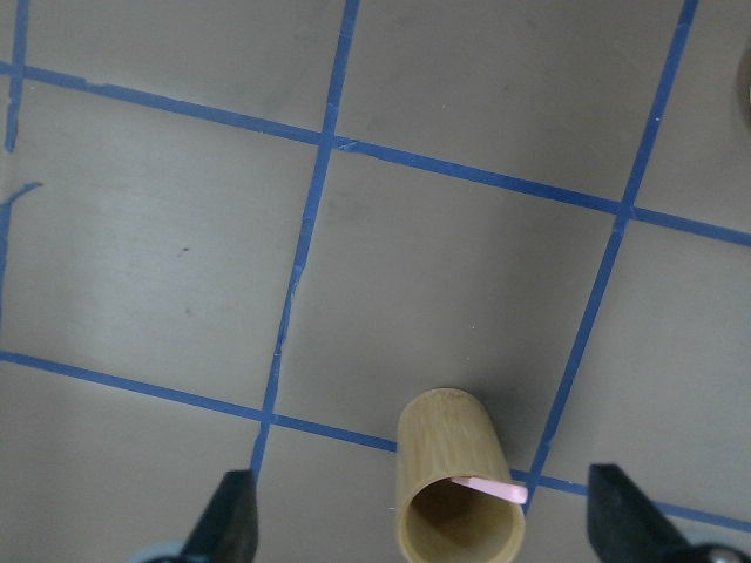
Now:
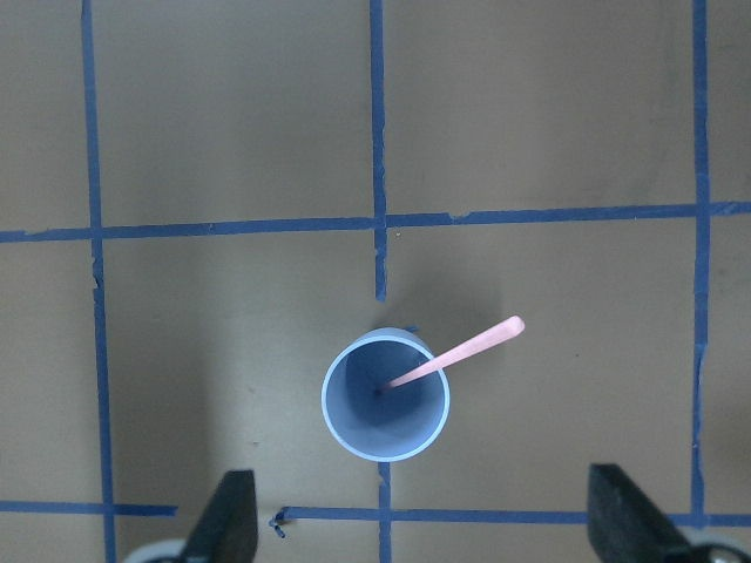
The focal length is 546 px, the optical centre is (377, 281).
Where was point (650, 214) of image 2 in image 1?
[277, 131]
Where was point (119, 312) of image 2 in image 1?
out of view
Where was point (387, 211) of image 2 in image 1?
[26, 61]
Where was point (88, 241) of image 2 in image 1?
out of view
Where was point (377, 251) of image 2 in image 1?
[10, 100]
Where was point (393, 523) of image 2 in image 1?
out of view
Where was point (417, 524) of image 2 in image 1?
[20, 369]
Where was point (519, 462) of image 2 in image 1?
[119, 334]
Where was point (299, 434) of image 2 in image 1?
out of view
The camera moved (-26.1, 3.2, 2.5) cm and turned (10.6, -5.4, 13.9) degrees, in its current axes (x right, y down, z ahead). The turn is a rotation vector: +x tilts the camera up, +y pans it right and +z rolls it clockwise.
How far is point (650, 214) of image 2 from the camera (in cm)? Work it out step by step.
Same point in image 1: (277, 131)
Lens distortion: small
With the camera's turn undone = (277, 131) rotated by (-10.6, 5.4, -13.9) degrees = (312, 257)
Shift in x = 312 − 650 = -338 px
Pixels from centre = 312 − 377 = -65 px
Depth = (focal length × move right − pixels from centre × move ahead) / shift = (546 × (-26.1) − (-65) × 2.5) / (-338) = (-14250.6 − (-162.5)) / (-338) = -14088.1 / (-338) = 41.7 cm
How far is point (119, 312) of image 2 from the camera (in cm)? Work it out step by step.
Same point in image 1: out of view, so can't triangulate
Estimated depth ≈ 46.1 cm
